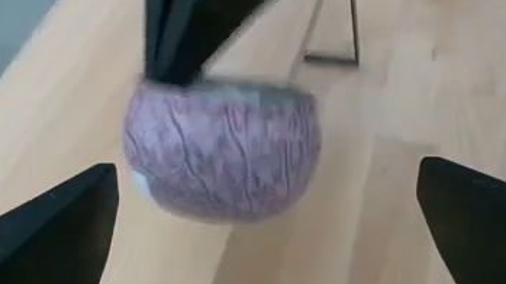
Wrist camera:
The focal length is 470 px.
* **the tin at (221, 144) lateral displacement from the gripper axis (centimetres):** left 1
* **depth of the tin (centimetres):** 12
